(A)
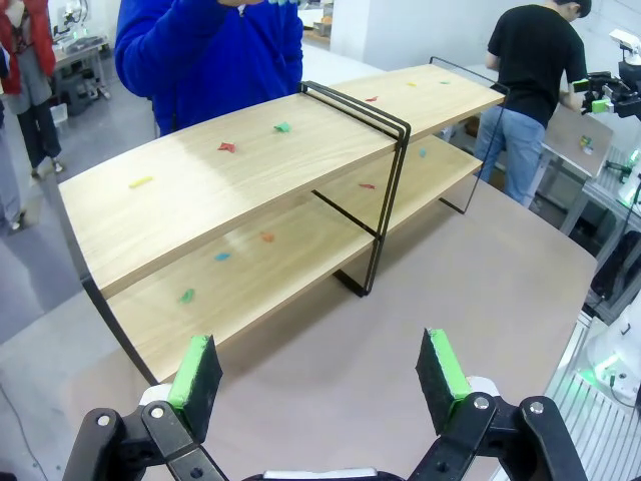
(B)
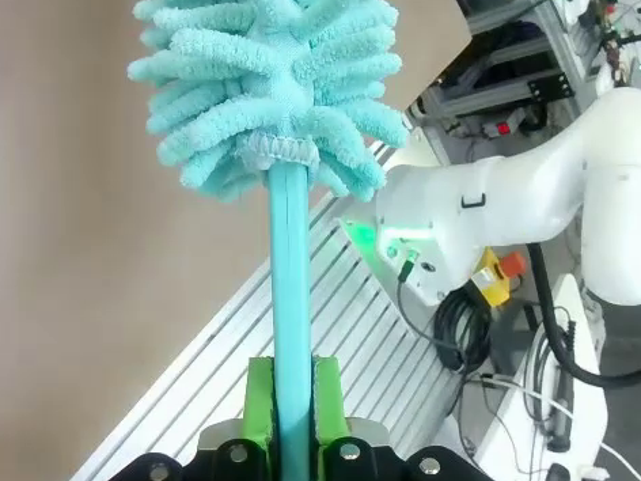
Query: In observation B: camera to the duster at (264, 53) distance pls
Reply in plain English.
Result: I'd say 0.107 metres.
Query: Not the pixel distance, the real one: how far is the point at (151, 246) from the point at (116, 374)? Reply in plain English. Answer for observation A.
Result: Somewhere around 0.384 metres.
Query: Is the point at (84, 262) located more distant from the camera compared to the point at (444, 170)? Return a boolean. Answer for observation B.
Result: false
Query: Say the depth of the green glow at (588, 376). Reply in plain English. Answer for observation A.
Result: Estimated at 0.719 metres.
